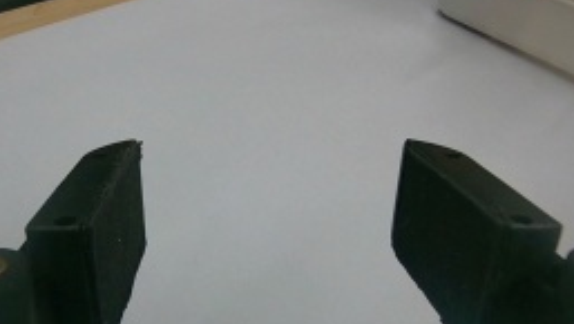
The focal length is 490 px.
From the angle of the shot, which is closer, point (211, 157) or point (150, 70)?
point (211, 157)

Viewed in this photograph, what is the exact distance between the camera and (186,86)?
0.318 m

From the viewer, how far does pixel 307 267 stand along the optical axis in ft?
0.743

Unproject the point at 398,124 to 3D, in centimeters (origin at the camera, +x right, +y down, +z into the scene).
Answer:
(7.0, -2.4, 32.0)

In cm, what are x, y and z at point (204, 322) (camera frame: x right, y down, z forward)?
(-3.5, 6.8, 19.7)

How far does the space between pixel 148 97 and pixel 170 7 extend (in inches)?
4.73

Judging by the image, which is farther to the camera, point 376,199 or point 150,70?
point 150,70

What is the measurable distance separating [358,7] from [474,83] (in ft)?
0.416

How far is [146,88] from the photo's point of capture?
0.311m

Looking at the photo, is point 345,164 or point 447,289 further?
point 345,164

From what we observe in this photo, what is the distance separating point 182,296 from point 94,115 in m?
0.137

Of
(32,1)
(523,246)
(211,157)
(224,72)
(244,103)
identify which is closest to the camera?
(523,246)

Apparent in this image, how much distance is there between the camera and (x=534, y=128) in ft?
1.104

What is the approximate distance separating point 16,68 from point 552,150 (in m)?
0.348

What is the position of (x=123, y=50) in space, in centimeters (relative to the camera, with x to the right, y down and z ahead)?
(-11.5, -7.9, 33.9)

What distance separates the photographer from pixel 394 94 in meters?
0.343

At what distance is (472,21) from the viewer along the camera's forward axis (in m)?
0.420

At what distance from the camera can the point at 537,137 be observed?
330 millimetres

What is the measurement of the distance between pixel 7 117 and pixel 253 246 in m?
0.168

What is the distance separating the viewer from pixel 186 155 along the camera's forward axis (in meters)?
0.270

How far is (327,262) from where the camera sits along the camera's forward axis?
23.0cm

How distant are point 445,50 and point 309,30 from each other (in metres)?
0.108

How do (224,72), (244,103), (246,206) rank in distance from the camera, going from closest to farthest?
(246,206)
(244,103)
(224,72)
